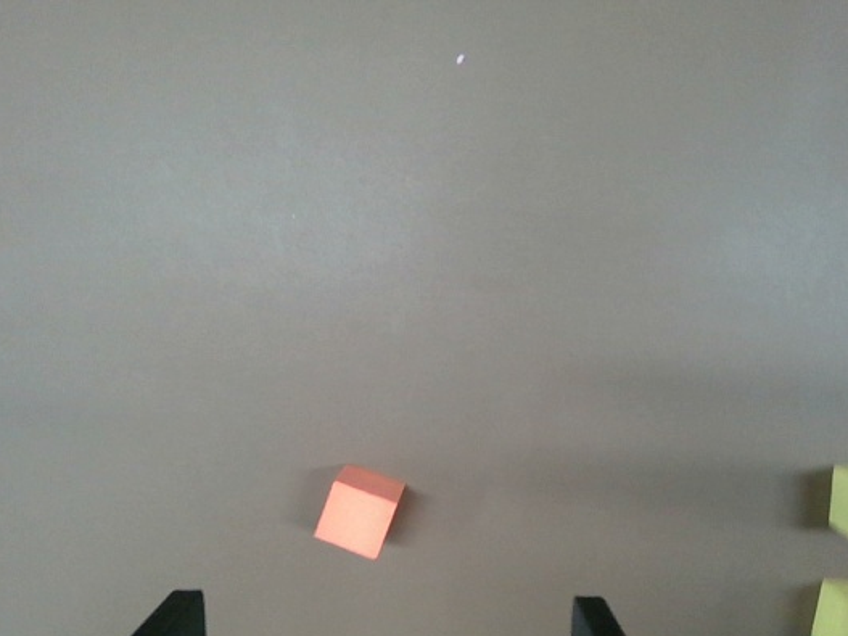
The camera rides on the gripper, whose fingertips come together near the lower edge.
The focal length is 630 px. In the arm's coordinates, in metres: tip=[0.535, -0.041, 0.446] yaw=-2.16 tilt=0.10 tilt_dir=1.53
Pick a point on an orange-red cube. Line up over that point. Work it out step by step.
Orange-red cube: pixel (364, 498)
Where the gripper would land: (456, 392)
Offset right in the picture ≈ -0.084 m
Offset up in the picture ≈ -0.090 m
Picture right, in the arm's axes = (cos(yaw), sin(yaw)) = (cos(-2.16), sin(-2.16)) = (-0.556, -0.831)
Picture up, in the arm's axes = (-sin(yaw), cos(yaw)) = (0.831, -0.556)
Move = offset right · picture right + offset up · picture up = -0.084 · (-0.556, -0.831) + (-0.090) · (0.831, -0.556) = (-0.028, 0.120) m
Goal = tip + move = (0.535, -0.041) + (-0.028, 0.120) = (0.507, 0.079) m
Distance to move = √((-0.028)² + 0.120²) = 0.123 m
Lined up before the move (within 0.02 m)? 0.123 ≥ 0.02, so no
